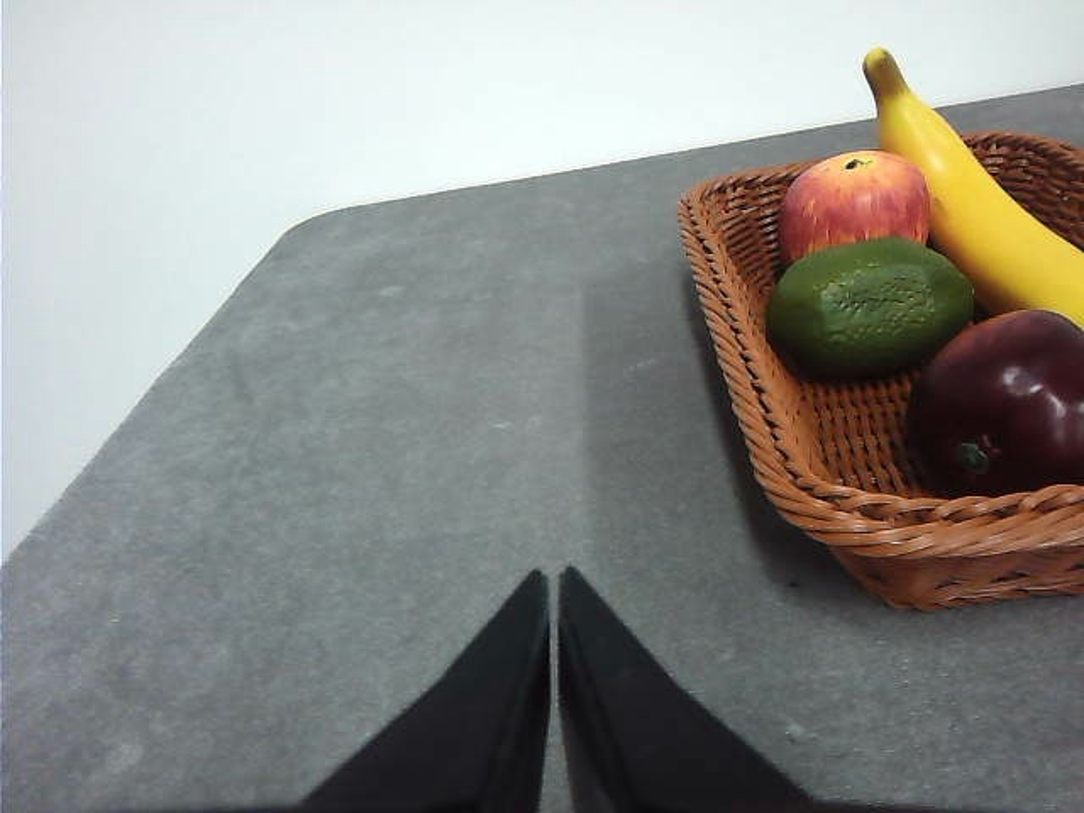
To slide the wicker basket at <883, 517> toward the centre of the photo, which side of it should I push, left or right?
right
Which side, right or left, should the arm veer to avoid clipping the banana?
left
